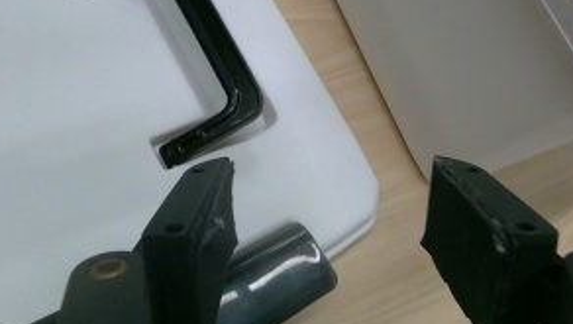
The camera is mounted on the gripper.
In this image, the depth of the black clip at (267, 275) is roughly 16.1 centimetres.
From the viewpoint of this photo, point (154, 232) is 7.3 centimetres away.
Looking at point (352, 271) and point (462, 252), the camera sits closer to point (462, 252).
Measured point to point, point (154, 232) and the black clip at (267, 275) are 9.4 centimetres apart.
Measured from the camera, the farther of point (210, 268) and point (485, 138) is point (485, 138).
From the lens, point (40, 218) is about 16.1 centimetres away.
As far as I can tell, point (183, 273) is 7.4 centimetres from the camera.
